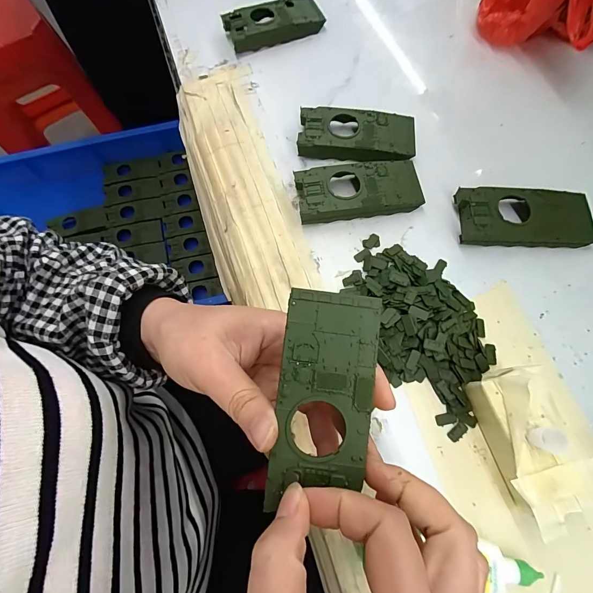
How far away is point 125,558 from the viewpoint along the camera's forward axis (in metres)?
0.202

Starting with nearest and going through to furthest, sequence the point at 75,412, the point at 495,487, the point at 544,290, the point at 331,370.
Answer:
the point at 331,370
the point at 75,412
the point at 495,487
the point at 544,290

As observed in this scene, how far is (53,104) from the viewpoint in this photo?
1184 mm

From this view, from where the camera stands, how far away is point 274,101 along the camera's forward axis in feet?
1.120

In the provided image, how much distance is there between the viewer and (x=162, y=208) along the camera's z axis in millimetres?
630

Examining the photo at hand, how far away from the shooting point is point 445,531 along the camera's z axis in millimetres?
135

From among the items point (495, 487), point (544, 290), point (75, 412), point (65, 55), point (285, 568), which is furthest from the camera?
point (65, 55)

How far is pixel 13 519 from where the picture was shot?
15.0cm

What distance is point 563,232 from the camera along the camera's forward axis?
0.847 ft

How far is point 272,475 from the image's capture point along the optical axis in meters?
0.159

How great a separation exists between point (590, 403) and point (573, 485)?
2.91 inches

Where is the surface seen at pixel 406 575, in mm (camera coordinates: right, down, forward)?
(38, 95, 115)

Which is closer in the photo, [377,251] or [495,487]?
[495,487]

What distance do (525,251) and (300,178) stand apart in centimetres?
19.4

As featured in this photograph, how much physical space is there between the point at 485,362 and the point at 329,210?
16.3 cm

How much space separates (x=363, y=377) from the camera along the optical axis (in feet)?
0.524

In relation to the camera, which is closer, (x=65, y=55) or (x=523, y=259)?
(x=523, y=259)

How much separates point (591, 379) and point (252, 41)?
43.6cm

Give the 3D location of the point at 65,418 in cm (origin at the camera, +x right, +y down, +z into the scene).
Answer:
(-12.2, 6.4, 18.1)

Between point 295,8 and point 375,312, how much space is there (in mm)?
377

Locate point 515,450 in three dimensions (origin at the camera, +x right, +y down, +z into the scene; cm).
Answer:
(12.8, 9.0, 19.5)

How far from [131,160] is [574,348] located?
734 millimetres
